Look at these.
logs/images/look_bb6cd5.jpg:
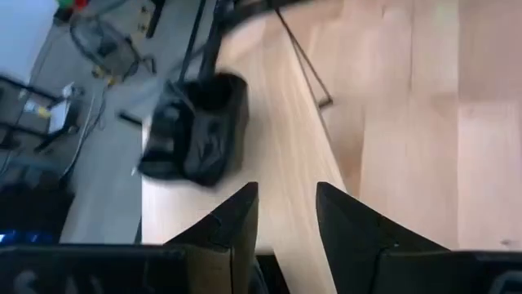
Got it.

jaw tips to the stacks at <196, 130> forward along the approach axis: 11.0 cm
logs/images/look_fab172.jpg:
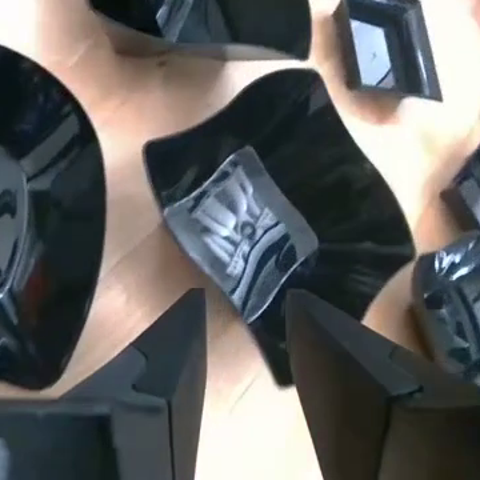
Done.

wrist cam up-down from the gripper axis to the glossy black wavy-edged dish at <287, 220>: Up by 0.2 cm
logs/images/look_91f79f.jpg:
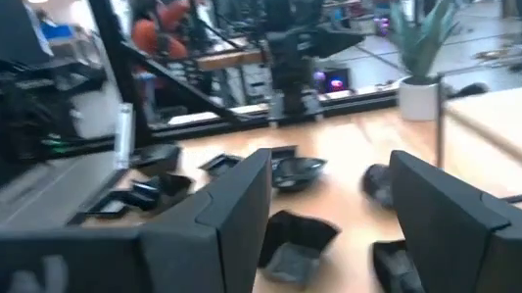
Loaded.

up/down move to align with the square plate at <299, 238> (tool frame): Down by 20.8 cm
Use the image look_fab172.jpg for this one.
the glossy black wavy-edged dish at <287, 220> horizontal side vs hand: Right
